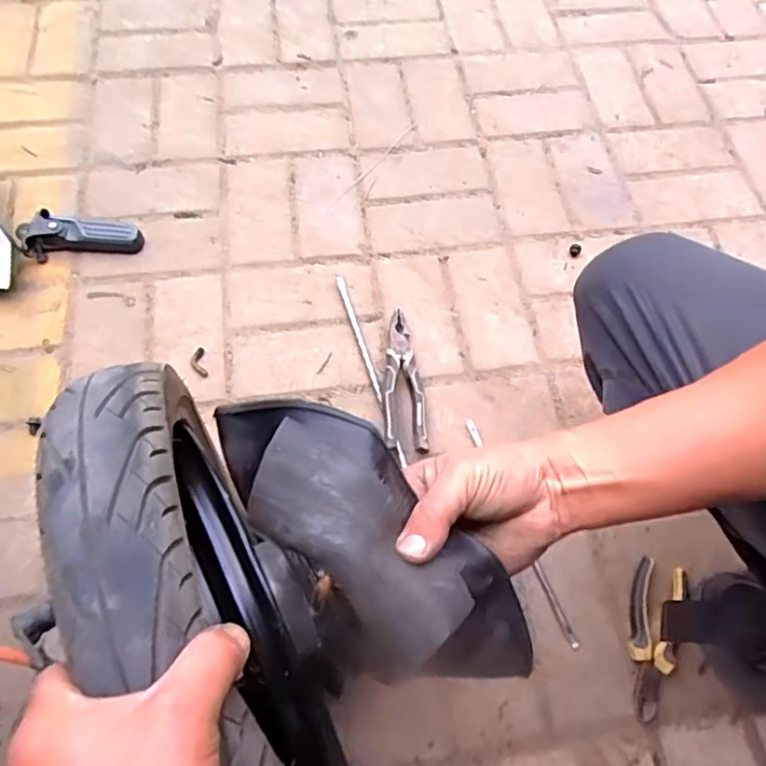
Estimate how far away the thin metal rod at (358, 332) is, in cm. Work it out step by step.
Edge pixels: (337, 275), (381, 403)
Actual span across the view: about 17.6 cm
Span in the image = sqrt((381 - 337)^2 + (403 - 275)^2) = 135 px
Focal length: about 590 px
Distance = focal length * actual span / span in the image = 590 * 17.6 / 135 = 76.9 cm
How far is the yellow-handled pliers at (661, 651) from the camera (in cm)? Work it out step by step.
Edge pixels: (676, 567), (648, 724)
Actual span across the view: about 16.3 cm
Span in the image = sqrt((676 - 648)^2 + (724 - 567)^2) = 159 px
Distance = focal length * actual span / span in the image = 590 * 16.3 / 159 = 60.5 cm
